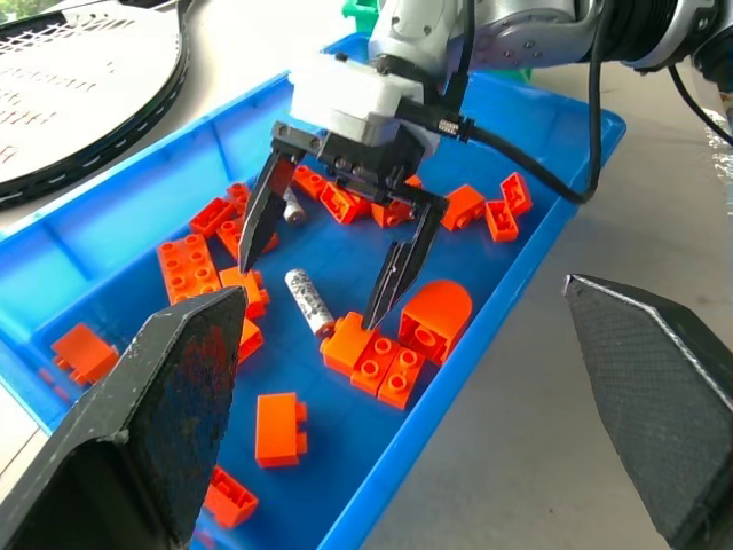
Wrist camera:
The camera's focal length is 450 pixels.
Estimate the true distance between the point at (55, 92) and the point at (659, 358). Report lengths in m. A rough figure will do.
About 0.51 m, straight-line.

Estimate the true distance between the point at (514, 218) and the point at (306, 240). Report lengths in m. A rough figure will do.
About 0.14 m, straight-line.

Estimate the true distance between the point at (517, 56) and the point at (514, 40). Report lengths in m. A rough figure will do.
About 0.01 m, straight-line.

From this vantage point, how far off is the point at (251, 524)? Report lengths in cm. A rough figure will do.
Roughly 19 cm.

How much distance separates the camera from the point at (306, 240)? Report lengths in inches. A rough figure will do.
Roughly 12 in.

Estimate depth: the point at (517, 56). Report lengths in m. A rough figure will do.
Roughly 0.25 m from the viewpoint.

